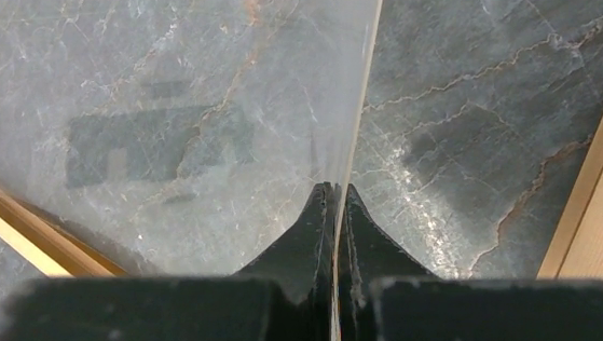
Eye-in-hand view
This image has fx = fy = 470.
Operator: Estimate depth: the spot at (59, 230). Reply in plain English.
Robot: From the lens, the spot at (59, 230) is about 32.2 cm away.
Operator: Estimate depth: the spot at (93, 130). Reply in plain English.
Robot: From the lens, the spot at (93, 130) is about 28.2 cm away.
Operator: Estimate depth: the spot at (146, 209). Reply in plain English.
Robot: From the lens, the spot at (146, 209) is about 26.7 cm away.
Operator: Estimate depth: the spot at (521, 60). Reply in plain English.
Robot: From the lens, the spot at (521, 60) is about 14.2 cm away.
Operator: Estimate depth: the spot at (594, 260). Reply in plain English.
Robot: From the lens, the spot at (594, 260) is about 13.5 cm away.
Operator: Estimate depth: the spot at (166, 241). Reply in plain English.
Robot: From the lens, the spot at (166, 241) is about 26.3 cm away.
